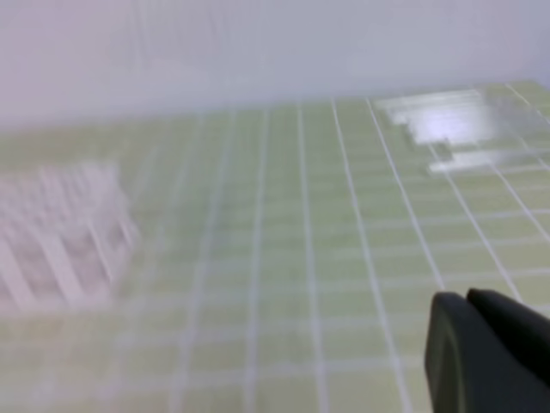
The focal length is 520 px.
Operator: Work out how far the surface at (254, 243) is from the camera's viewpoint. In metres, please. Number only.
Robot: 0.46
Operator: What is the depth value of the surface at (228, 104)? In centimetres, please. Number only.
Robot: 76
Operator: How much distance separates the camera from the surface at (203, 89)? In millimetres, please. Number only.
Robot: 756
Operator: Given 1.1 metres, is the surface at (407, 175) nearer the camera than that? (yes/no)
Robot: Yes.
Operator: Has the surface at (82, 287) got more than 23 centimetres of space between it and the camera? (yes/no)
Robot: Yes.
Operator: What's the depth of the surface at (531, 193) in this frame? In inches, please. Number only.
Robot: 18
